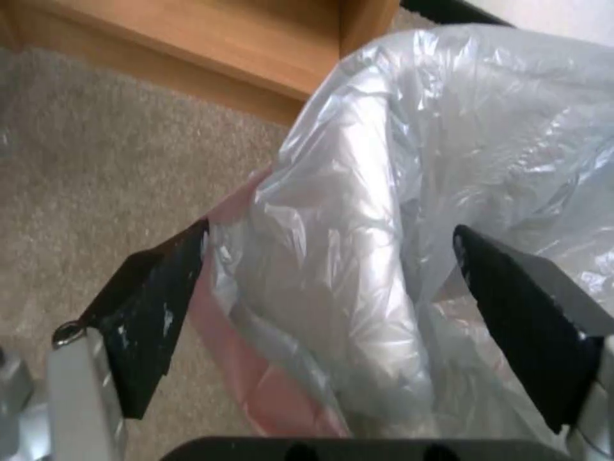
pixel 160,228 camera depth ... 13.4 in.
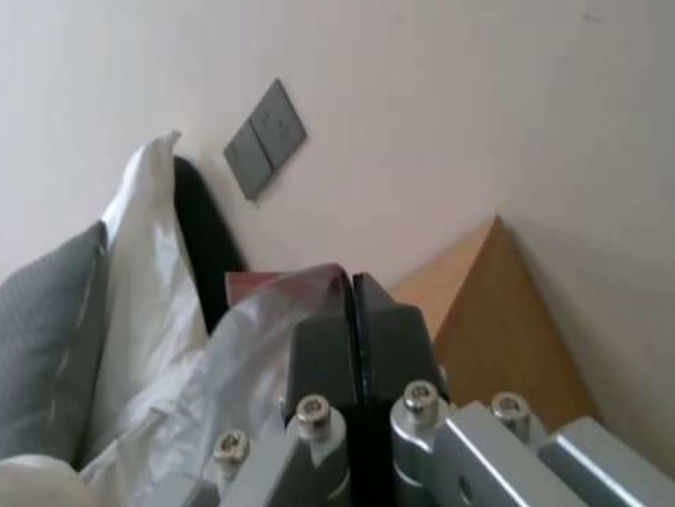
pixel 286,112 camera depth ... 29.5 in.
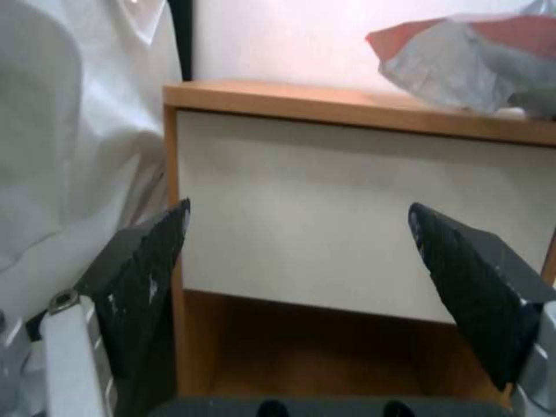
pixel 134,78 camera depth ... 13.2 in.
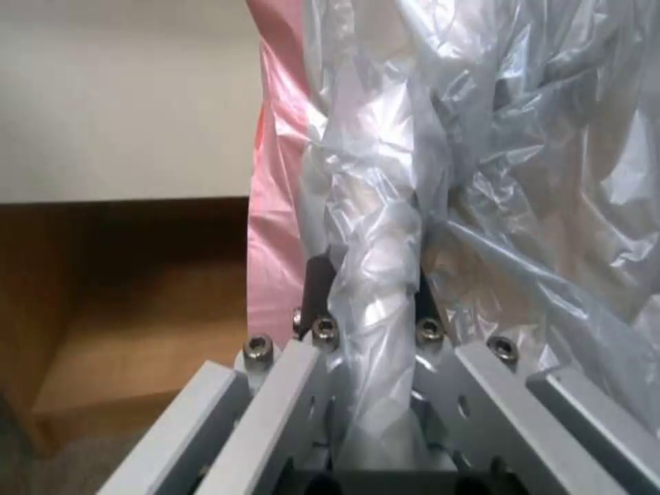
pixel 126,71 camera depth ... 9.5 in.
